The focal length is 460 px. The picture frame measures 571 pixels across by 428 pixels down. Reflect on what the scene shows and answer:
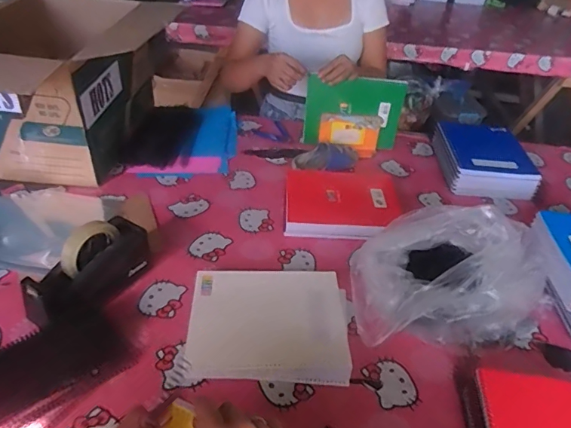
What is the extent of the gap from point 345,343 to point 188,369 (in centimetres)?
24.9

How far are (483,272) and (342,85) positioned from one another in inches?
25.06

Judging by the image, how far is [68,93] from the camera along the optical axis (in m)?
0.95

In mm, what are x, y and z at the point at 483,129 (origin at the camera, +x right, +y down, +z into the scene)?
(567, -241, 1289)

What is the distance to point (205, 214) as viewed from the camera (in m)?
1.04

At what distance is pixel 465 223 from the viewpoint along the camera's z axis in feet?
2.75

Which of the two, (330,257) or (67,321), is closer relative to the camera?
(67,321)

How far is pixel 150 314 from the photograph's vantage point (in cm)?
81.0

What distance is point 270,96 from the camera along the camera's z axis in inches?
58.41

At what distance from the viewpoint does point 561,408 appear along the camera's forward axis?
0.58m

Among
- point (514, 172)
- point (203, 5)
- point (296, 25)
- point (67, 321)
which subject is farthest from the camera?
point (203, 5)

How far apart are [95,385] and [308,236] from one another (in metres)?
0.48

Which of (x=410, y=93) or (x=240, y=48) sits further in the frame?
(x=410, y=93)

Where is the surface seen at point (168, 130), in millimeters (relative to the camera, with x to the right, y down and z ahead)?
(-328, -235, 1313)

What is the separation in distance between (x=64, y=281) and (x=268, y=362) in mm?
357

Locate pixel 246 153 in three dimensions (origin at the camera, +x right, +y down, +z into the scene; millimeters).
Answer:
(-107, -168, 1276)

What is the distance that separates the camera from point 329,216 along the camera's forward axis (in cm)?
101.0

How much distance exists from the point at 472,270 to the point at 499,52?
190.0cm

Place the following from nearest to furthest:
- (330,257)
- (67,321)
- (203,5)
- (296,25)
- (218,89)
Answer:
(67,321) → (330,257) → (296,25) → (203,5) → (218,89)

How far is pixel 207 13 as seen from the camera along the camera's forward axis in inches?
95.48

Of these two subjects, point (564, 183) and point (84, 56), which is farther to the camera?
point (564, 183)

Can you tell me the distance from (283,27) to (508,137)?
2.353ft

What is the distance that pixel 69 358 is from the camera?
0.72 metres
